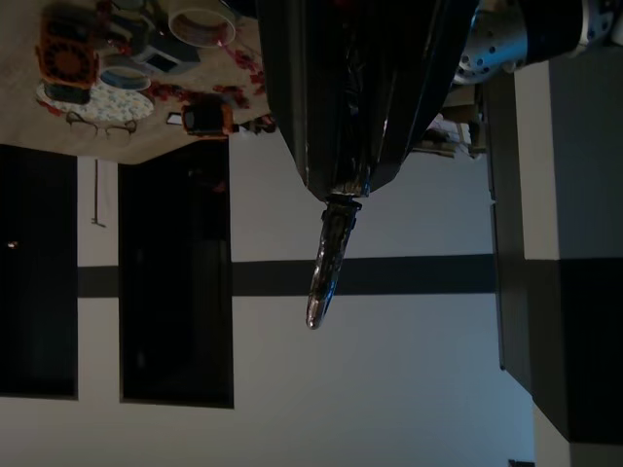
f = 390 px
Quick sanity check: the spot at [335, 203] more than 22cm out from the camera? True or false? False.
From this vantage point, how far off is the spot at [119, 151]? 107.0cm, roughly.
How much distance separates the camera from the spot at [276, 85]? Its depth is about 7.0cm.
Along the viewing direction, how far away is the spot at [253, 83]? Roughly 70.3cm from the viewpoint.
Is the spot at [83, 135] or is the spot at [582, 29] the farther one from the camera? The spot at [83, 135] is farther.
